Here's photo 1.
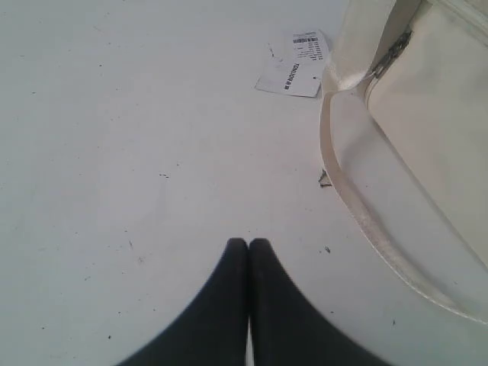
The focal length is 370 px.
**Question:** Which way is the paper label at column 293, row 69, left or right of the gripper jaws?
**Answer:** Right.

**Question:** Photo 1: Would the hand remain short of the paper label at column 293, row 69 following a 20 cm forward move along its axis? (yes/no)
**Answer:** Yes.

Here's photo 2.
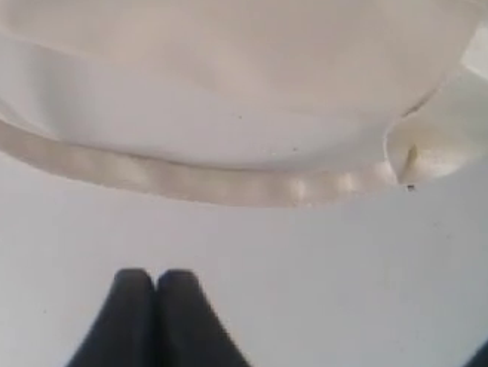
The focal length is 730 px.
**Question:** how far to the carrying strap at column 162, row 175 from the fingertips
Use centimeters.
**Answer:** 24.5 cm.

